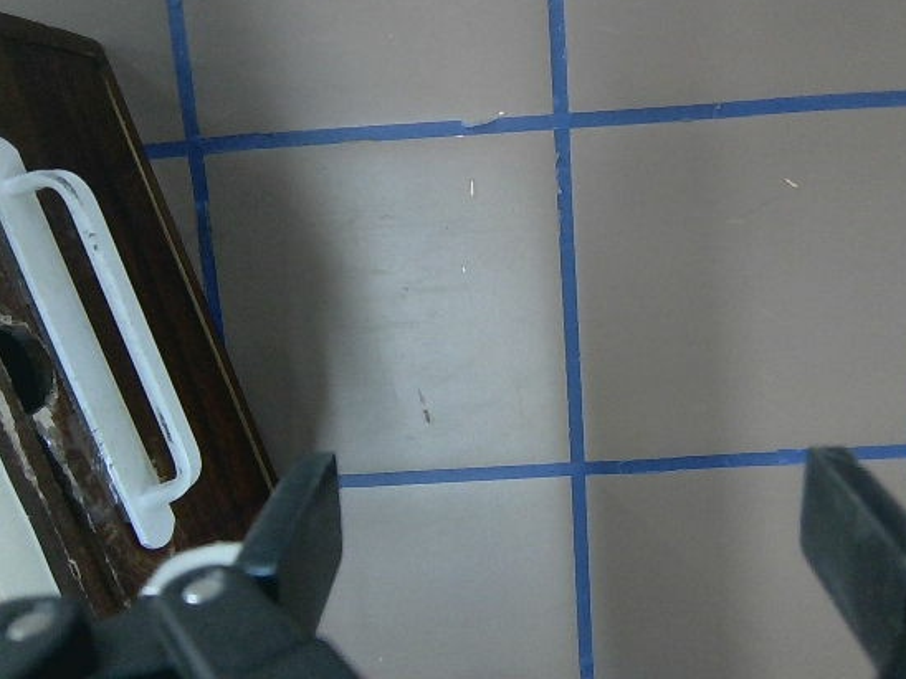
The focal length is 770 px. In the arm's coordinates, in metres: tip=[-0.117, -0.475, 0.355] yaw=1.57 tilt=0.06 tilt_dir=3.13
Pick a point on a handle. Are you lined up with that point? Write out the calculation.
Handle: pixel (88, 339)
Where the gripper would land: (544, 261)
Gap right in the image ~ -0.217 m
Gap up in the image ~ -0.016 m
Image right, in the arm's axes = (cos(yaw), sin(yaw)) = (cos(1.57), sin(1.57)) = (0.001, 1.000)
Image up, in the arm's axes = (-sin(yaw), cos(yaw)) = (-1.000, 0.001)
Move = gap right * image right + gap up * image up = -0.217 * (0.001, 1.000) + (-0.016) * (-1.000, 0.001) = (0.016, -0.217) m
New position = tip + move = (-0.117, -0.475) + (0.016, -0.217) = (-0.101, -0.692) m
Distance to move = sqrt(0.016**2 + (-0.217)**2) = 0.218 m
Lined up (within 0.02 m)? 0.218 >= 0.02, so no
